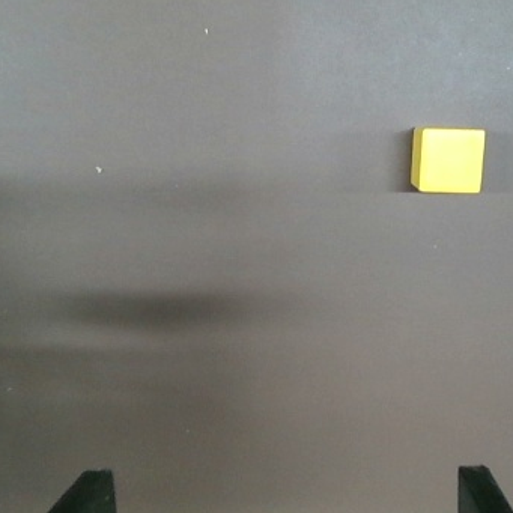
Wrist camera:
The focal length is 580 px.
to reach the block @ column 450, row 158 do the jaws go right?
Yep.
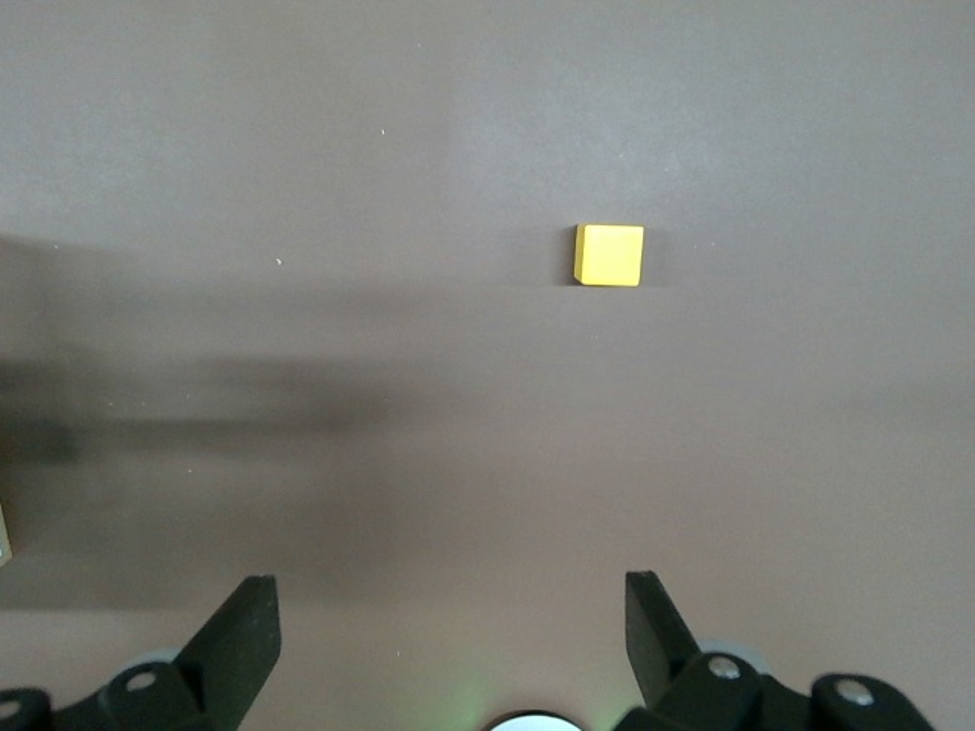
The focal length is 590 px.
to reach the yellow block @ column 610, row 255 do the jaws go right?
Yep.
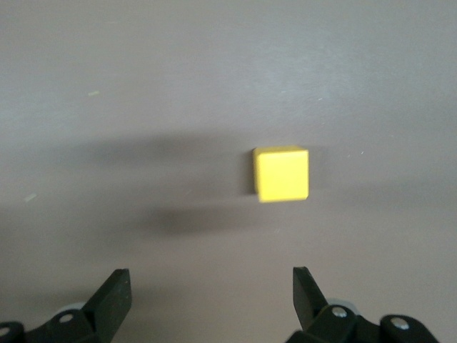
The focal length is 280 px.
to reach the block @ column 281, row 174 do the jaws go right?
Yep.
